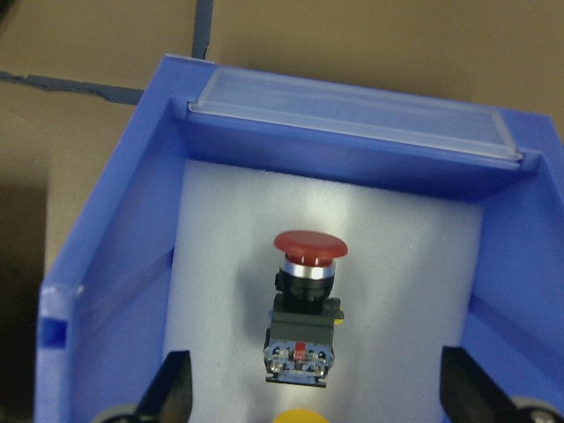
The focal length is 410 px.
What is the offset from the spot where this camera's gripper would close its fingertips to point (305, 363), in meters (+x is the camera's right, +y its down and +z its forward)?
(-0.001, 0.020, 0.050)

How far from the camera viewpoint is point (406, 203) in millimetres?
231

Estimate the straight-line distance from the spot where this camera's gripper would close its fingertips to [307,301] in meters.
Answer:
0.048

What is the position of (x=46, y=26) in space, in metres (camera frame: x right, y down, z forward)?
(-0.144, -0.113, 0.247)

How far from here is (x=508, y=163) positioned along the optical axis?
0.625 ft

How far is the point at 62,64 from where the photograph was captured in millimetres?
250

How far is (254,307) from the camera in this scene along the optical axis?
0.784 feet

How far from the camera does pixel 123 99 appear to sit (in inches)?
9.95

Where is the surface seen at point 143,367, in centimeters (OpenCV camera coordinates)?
(-7.1, 7.9, 20.7)

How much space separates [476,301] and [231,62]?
0.200m

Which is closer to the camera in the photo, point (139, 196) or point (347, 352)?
point (139, 196)

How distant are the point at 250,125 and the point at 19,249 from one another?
0.188 meters

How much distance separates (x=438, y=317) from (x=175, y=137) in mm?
177

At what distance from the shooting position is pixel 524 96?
0.249 m

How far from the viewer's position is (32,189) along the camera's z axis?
262 mm

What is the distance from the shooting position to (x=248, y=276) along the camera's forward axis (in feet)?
0.775

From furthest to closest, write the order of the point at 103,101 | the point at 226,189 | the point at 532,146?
the point at 103,101 > the point at 226,189 > the point at 532,146

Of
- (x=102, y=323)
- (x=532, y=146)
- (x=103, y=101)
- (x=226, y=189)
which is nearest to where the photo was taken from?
(x=102, y=323)

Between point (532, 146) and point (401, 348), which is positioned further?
point (401, 348)

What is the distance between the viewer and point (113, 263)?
0.150 meters

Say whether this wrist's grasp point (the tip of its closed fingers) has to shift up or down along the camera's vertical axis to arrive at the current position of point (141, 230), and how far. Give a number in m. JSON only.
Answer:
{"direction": "up", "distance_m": 0.050}

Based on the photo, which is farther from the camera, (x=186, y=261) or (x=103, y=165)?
(x=103, y=165)

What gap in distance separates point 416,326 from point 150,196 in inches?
6.53

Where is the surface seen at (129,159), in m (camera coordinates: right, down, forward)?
(-0.061, -0.021, 0.161)

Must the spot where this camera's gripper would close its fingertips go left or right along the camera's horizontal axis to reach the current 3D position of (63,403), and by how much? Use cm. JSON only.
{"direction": "left", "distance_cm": 8.3}

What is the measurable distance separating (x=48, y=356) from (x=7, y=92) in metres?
0.198

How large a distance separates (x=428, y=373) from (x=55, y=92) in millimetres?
284
